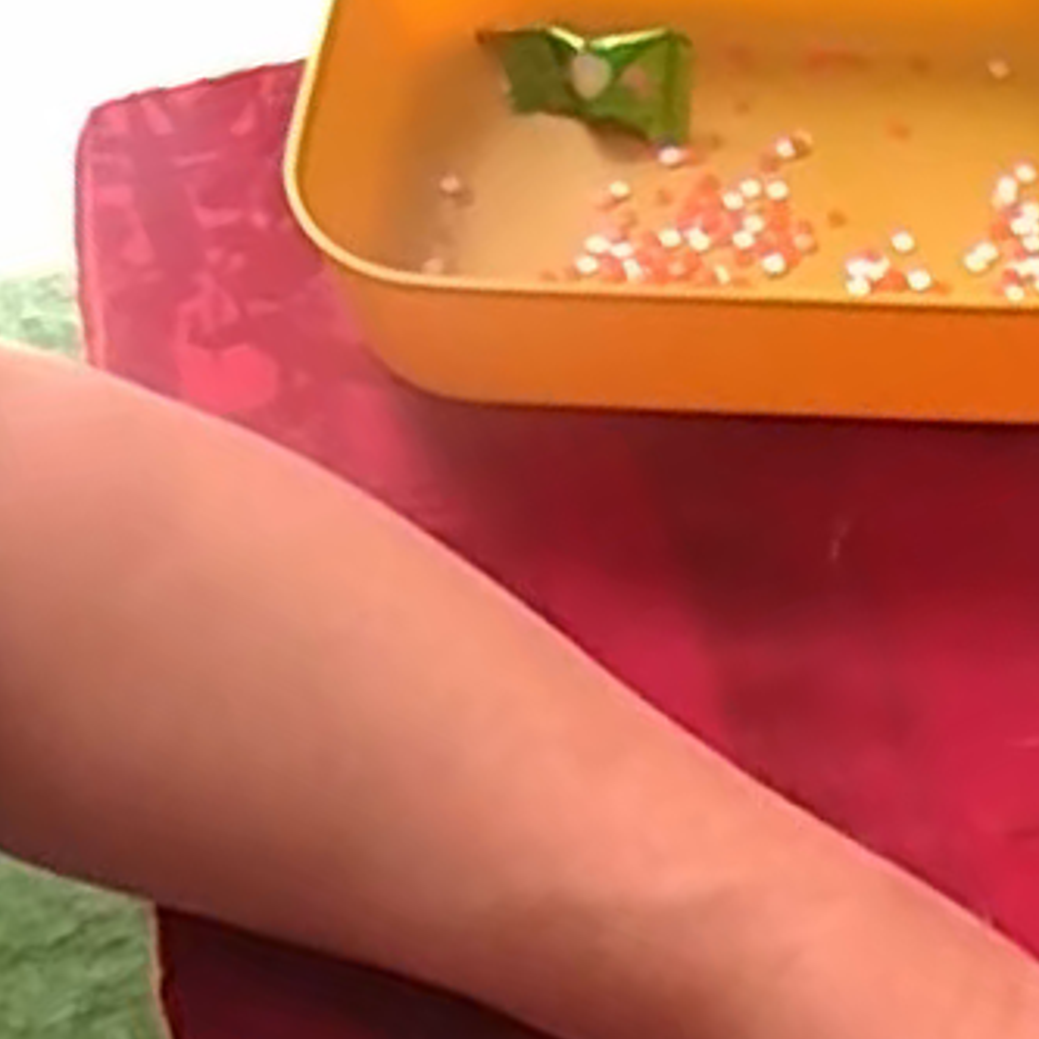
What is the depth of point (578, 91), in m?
0.459
